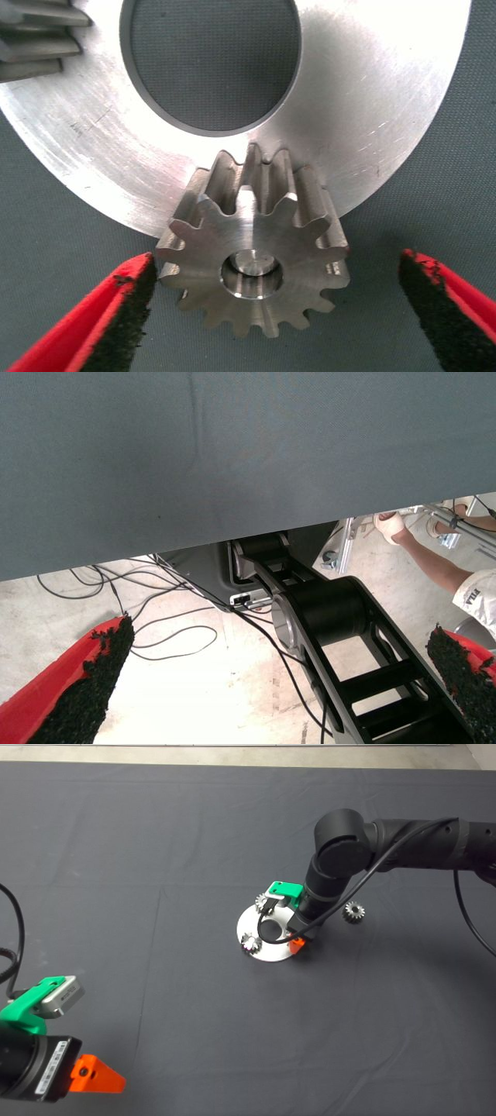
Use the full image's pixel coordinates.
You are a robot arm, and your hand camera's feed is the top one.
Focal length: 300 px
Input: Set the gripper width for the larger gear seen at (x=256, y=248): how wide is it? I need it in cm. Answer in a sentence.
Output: The real width of the larger gear seen at (x=256, y=248) is roughly 5.0cm.
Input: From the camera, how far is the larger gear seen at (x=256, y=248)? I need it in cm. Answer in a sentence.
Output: The distance from the camera to the larger gear seen at (x=256, y=248) is 7.6cm.
